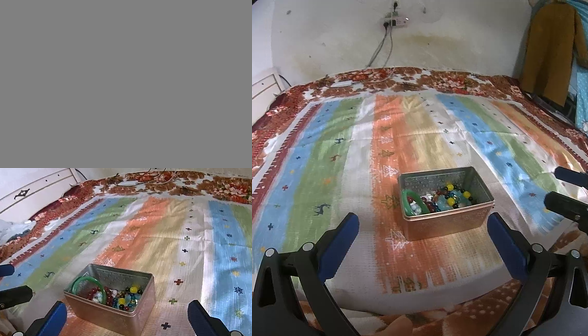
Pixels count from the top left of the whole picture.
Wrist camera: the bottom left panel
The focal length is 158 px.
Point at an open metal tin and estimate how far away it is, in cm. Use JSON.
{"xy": [115, 321], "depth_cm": 22.7}
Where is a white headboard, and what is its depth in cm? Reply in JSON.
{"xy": [27, 199], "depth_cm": 89.8}
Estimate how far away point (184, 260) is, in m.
0.377
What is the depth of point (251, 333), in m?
0.193
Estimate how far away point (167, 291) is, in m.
0.310
